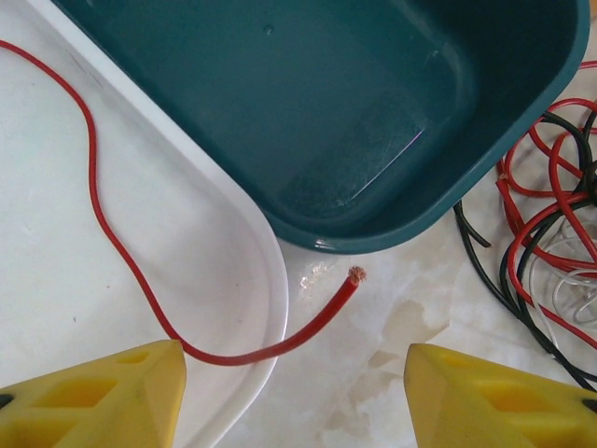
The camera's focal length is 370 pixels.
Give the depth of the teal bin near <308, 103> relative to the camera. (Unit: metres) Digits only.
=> 0.194
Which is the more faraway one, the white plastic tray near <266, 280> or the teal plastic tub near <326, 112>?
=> teal plastic tub
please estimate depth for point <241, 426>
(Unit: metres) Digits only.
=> 0.176
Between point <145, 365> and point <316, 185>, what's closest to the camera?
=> point <145, 365>
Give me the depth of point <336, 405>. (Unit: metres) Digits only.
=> 0.179
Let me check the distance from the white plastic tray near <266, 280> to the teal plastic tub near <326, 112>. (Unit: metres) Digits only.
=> 0.111
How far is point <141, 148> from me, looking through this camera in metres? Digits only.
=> 0.180
